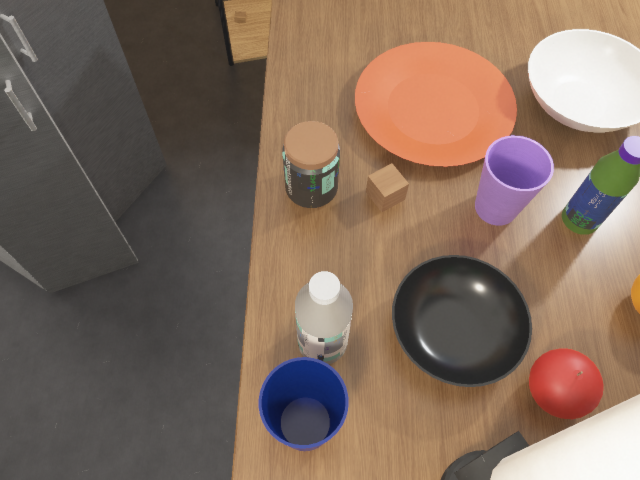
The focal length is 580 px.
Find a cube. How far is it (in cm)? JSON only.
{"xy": [387, 187], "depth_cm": 76.8}
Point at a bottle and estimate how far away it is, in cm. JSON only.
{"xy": [323, 318], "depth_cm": 58.1}
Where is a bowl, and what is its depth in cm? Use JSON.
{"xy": [587, 80], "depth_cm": 90.4}
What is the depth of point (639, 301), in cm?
69.7
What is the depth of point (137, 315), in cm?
161.2
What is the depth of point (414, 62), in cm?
91.2
